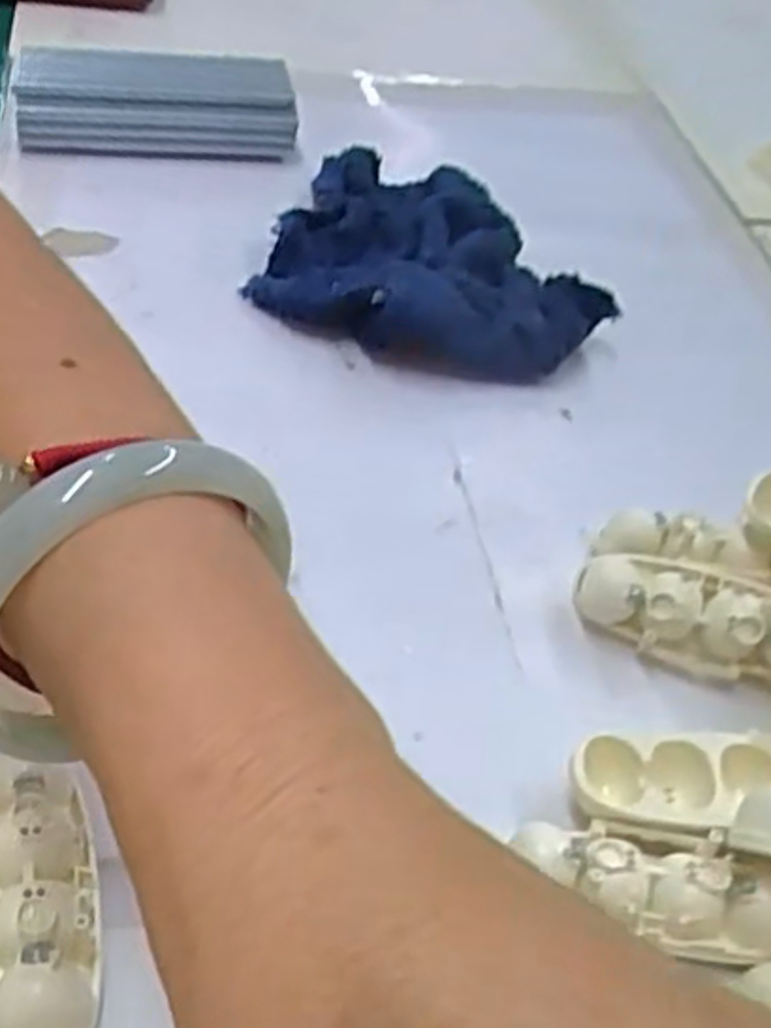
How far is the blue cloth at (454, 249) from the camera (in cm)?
41.0
